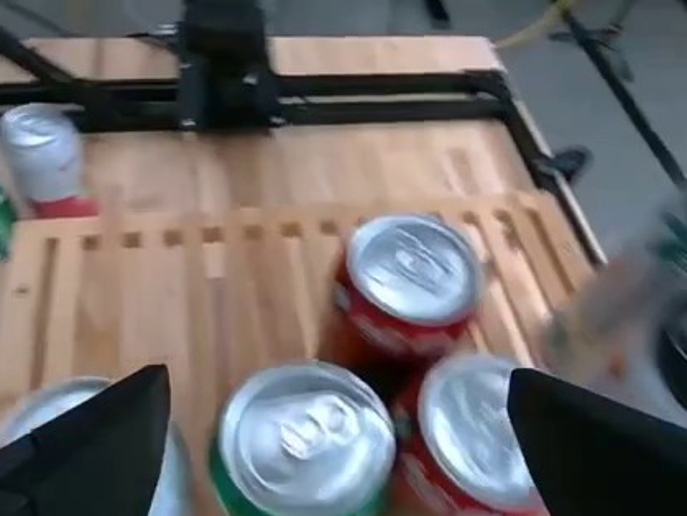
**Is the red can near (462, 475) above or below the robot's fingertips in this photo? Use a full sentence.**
The red can near (462, 475) appears below the robot's fingertips in the photo.

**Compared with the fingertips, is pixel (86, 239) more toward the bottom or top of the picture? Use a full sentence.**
Pixel (86, 239) is nearer the top of the picture than the fingertips.

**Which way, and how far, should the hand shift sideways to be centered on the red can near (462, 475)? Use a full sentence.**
To line the gripper up with the red can near (462, 475), it needs to move 43 mm to the right.

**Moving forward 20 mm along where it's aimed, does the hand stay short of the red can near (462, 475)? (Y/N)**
Y

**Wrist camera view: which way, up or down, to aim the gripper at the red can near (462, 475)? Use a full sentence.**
In the camera picture, the jaws need to travel toward the red can near (462, 475) by going down.

